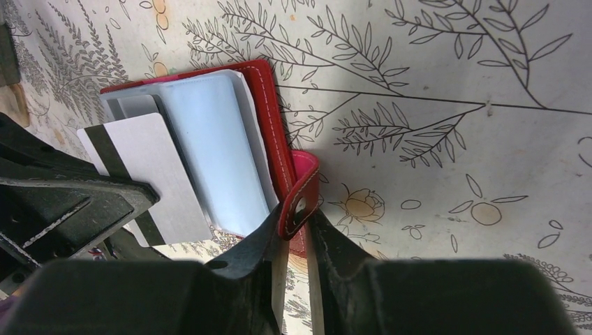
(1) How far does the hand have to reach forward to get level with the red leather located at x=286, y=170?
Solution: 0.008 metres
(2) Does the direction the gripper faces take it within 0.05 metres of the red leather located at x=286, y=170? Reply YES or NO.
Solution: YES
